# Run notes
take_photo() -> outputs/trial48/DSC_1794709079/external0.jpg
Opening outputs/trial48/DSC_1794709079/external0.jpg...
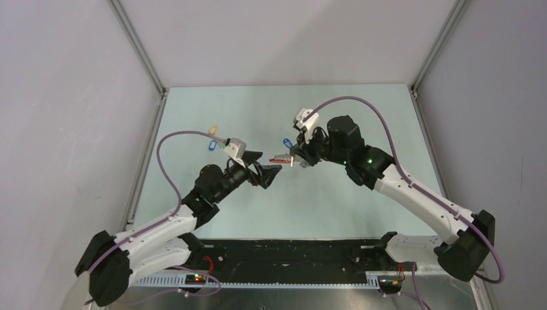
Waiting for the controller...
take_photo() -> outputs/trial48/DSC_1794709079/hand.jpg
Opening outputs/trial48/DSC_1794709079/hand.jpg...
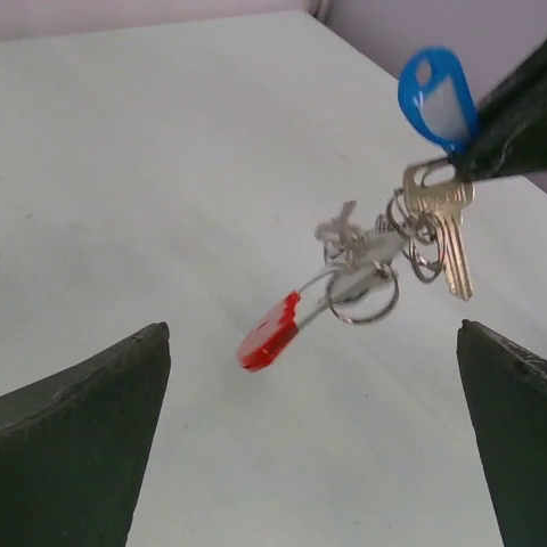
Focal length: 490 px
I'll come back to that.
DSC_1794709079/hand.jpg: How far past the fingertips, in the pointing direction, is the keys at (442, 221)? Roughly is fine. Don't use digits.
Four centimetres

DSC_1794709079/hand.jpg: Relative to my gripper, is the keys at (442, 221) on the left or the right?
Right

